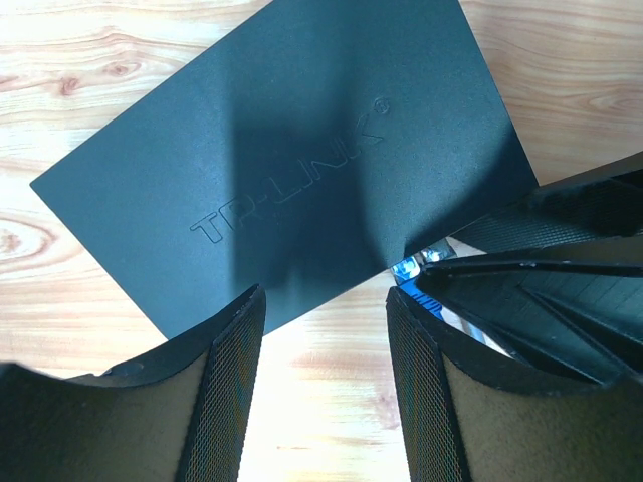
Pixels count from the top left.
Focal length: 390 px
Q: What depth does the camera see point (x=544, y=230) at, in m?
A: 0.144
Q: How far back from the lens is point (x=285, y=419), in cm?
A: 21.3
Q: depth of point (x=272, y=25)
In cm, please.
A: 12.1
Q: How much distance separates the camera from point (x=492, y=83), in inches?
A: 5.0
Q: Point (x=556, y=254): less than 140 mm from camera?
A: Yes.
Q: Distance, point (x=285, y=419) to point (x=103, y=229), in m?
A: 0.136
